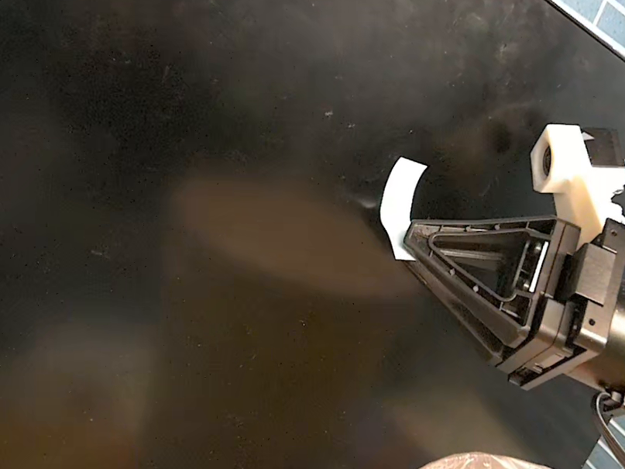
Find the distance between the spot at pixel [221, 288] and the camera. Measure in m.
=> 0.296
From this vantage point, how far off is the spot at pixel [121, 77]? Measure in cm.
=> 24.4
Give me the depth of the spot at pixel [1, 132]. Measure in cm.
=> 24.2
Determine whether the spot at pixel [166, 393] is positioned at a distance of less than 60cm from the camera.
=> Yep
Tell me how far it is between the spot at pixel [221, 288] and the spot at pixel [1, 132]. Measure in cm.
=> 11.5
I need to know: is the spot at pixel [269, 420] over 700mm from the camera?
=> Nope
